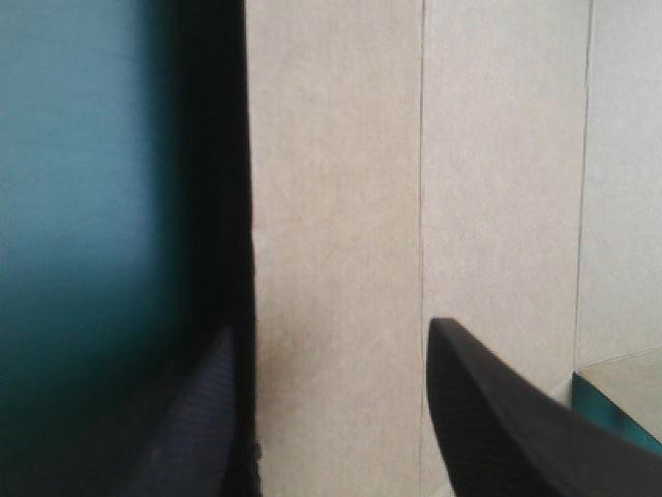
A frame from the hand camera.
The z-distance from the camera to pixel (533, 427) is 0.07 metres.
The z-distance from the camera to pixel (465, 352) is 0.10 metres.
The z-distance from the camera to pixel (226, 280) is 0.13 metres.
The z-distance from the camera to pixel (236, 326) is 0.13 metres.
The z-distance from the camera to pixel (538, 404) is 0.08 metres.
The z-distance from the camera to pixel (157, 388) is 0.09 metres.
